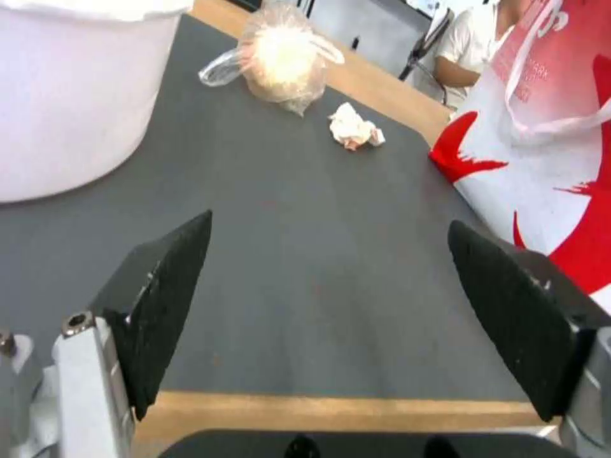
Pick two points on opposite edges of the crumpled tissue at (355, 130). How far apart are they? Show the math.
True size: about 4.4 cm
Endpoints: (343, 145), (364, 120)
Apparent size = sqrt((364 - 343)^2 + (145 - 120)^2) = 33 px
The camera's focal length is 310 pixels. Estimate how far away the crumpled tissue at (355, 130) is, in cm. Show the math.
Depth = focal length * true size / apparent size = 310 * 4.4 / 33 = 41.3 cm
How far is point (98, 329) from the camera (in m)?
0.072
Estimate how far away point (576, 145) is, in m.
0.323
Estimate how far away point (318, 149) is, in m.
0.361
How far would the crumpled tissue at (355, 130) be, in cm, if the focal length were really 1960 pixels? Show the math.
Depth = focal length * true size / apparent size = 1960 * 4.4 / 33 = 261.3 cm
